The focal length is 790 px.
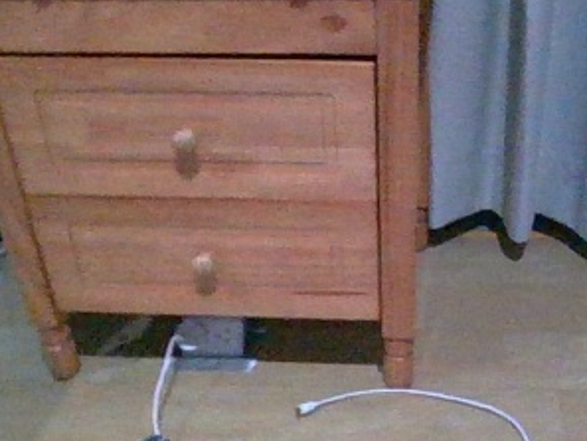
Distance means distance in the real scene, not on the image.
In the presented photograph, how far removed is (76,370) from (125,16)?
1.553 ft

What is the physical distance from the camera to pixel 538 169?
109.3 cm

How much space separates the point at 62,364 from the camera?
3.348 feet

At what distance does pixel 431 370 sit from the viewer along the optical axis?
1.021 metres

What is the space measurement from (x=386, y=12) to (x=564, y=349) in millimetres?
540

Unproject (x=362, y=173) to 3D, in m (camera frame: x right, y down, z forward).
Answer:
(0.074, -0.049, 0.831)

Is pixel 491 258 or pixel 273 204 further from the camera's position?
pixel 491 258

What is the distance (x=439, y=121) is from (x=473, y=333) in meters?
0.301

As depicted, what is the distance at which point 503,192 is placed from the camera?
112.8cm

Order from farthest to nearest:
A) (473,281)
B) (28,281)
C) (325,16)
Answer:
(473,281)
(28,281)
(325,16)

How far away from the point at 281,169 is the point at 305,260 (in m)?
0.106

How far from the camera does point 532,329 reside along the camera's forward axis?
3.539 feet

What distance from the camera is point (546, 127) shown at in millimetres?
1061

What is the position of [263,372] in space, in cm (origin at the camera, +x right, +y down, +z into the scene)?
(-3.8, 20.1, 104.3)

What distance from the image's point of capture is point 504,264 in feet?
4.083

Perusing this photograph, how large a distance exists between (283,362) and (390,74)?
0.449 metres

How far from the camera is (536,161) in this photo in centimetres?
106.9

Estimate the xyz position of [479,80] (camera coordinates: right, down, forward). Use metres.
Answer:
(0.251, -0.190, 1.055)

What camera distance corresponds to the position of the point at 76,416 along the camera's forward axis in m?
0.985

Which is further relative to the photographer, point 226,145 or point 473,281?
point 473,281

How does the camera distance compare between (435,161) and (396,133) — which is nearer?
(396,133)

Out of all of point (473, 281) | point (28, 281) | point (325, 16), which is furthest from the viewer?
point (473, 281)

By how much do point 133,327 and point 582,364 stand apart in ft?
2.053
